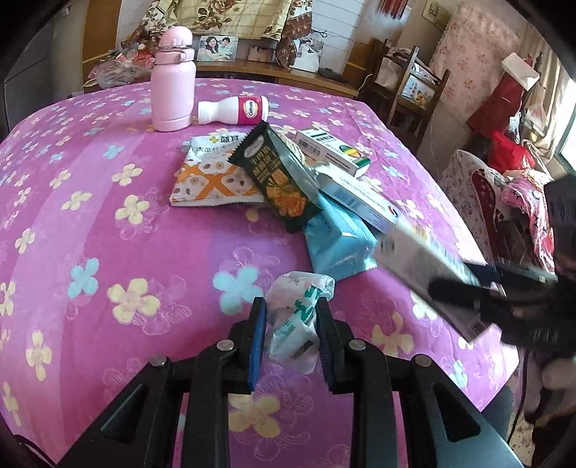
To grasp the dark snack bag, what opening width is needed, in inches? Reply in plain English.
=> My estimate is 1.6 inches.
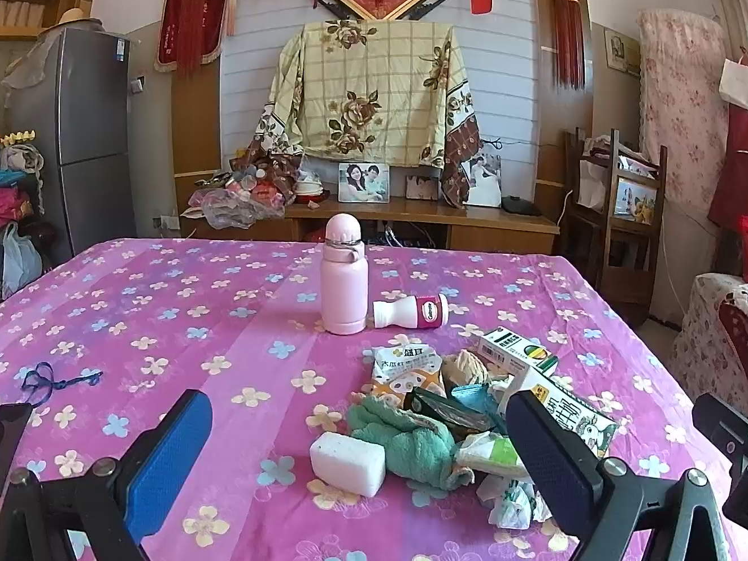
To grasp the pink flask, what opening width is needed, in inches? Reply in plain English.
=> My estimate is 2.6 inches.
